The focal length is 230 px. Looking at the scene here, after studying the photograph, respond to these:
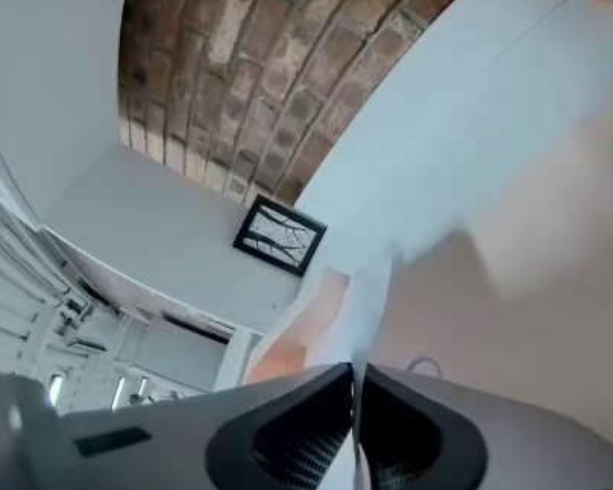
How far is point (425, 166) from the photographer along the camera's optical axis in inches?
8.59

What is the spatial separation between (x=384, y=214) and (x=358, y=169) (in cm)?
12.5

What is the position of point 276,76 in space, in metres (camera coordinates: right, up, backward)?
(-0.060, 0.280, -0.341)

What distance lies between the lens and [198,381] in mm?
1896

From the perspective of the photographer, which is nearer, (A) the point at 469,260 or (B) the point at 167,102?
(A) the point at 469,260

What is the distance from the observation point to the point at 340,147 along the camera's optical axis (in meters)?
0.332

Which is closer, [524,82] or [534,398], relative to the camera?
[534,398]

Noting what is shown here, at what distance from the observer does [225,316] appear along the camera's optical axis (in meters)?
0.386

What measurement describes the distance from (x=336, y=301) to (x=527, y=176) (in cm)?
17.2

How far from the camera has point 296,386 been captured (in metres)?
0.084

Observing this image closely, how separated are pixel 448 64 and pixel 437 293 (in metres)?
0.265

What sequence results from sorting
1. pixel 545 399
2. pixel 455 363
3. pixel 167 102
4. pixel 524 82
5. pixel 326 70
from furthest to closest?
1. pixel 167 102
2. pixel 326 70
3. pixel 524 82
4. pixel 455 363
5. pixel 545 399

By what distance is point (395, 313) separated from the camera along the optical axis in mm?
163

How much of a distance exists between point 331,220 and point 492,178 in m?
0.338

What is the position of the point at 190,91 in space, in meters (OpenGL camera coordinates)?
(-0.238, 0.296, -0.395)

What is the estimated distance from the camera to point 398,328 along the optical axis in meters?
0.152

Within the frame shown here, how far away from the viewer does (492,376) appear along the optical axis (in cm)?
7.3
